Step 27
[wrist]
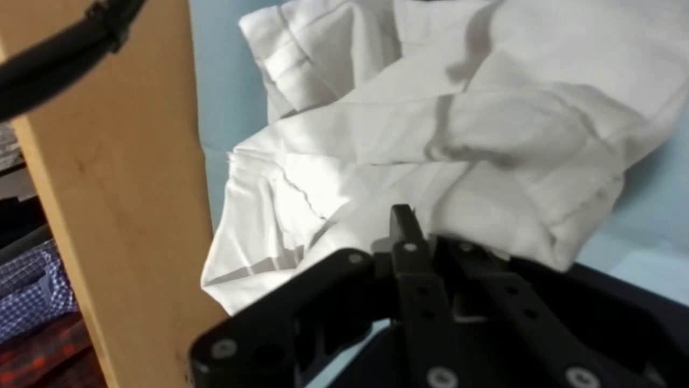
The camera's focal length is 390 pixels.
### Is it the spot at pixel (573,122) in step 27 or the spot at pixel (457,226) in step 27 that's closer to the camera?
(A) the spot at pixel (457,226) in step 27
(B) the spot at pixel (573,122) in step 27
A

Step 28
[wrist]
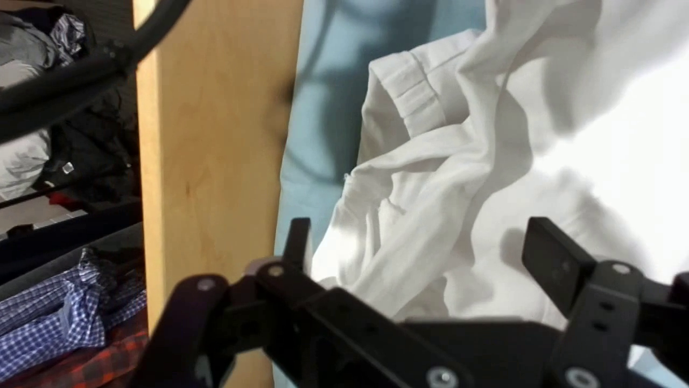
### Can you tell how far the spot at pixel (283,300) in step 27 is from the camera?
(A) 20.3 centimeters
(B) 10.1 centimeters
B

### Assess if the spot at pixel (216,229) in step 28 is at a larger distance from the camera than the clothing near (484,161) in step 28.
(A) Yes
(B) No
A

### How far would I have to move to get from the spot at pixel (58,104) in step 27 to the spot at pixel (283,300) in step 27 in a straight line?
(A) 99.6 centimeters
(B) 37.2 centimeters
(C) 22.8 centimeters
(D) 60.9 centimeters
C

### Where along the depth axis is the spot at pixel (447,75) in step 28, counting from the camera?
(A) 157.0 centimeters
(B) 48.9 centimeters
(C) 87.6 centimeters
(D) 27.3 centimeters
D

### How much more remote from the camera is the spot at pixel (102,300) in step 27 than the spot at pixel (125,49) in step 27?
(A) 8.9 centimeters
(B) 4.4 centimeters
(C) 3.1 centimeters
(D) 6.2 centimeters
D

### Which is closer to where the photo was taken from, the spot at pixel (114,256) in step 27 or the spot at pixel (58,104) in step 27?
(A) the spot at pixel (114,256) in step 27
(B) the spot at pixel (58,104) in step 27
B

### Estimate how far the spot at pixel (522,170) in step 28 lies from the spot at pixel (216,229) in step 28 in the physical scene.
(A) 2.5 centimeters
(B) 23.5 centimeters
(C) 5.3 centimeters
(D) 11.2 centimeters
B

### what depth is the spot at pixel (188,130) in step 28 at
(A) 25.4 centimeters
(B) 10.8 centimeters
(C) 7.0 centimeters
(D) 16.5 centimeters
A

